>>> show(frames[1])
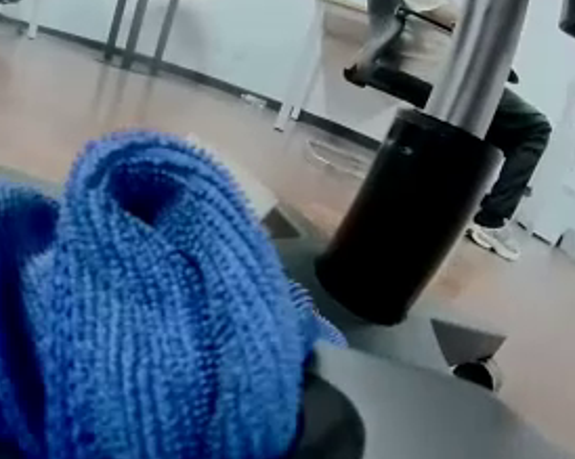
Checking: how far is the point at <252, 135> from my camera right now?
134 cm
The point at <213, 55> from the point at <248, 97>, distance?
47 cm
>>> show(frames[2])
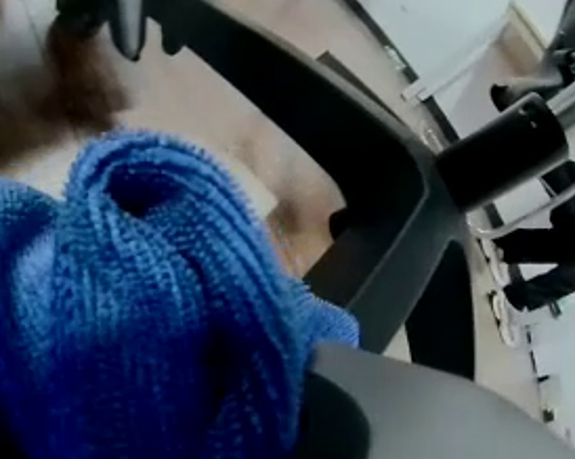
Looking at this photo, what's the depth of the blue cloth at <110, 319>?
6 cm
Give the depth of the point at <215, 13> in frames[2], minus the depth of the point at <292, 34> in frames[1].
-209 cm
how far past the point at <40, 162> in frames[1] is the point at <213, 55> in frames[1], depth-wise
187 cm
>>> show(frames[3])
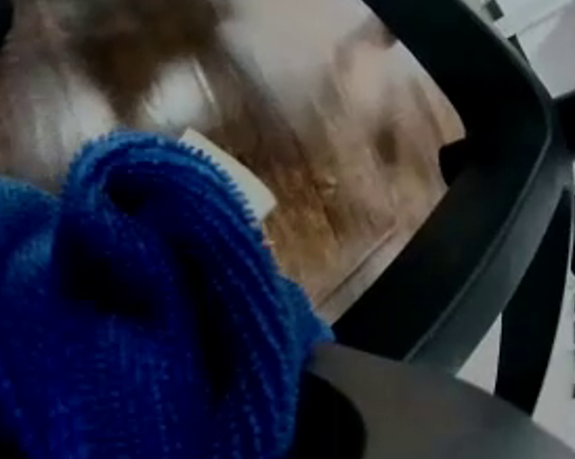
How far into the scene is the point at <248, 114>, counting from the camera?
23 cm
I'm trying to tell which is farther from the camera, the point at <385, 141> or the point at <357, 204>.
the point at <385, 141>
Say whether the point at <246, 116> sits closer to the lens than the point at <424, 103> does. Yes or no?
yes
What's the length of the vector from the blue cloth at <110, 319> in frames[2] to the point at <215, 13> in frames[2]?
22 cm
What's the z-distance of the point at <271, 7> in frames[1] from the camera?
218 cm
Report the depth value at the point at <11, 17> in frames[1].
178 cm
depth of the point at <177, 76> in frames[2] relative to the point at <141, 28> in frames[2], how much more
13 cm
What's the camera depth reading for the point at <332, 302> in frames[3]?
27 cm
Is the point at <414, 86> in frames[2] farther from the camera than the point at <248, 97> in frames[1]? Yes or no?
no
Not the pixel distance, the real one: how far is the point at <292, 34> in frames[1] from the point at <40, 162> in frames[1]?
239 cm
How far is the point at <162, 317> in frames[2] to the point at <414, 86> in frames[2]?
198 cm
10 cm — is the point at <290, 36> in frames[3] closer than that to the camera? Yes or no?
no
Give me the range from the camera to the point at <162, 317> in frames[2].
7 cm
